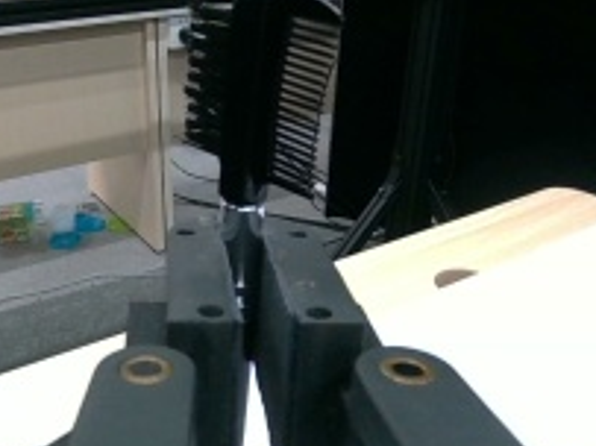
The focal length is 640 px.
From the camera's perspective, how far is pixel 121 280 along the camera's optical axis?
64.32 inches

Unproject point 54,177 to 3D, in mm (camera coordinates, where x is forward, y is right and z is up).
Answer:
(2159, -864, 162)

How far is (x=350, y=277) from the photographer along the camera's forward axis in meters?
0.519

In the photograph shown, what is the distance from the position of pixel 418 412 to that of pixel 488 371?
13.99 inches

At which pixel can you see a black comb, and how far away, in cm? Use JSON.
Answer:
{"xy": [271, 92], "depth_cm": 11.9}

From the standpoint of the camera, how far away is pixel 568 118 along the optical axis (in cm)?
130.1

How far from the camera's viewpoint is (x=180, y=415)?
2.51 inches

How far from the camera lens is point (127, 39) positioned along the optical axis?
145.7cm

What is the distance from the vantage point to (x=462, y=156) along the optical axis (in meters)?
1.505

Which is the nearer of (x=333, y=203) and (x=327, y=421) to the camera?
(x=327, y=421)

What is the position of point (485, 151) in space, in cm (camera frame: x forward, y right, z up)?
(145.5, 39.1, 15.4)

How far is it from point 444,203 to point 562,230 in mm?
954

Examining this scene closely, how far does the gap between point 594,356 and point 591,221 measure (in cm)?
23.9

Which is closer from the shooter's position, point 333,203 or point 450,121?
point 450,121

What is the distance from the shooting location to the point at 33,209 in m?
1.836

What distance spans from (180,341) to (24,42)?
1.427m

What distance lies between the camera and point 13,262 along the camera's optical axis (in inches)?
66.00
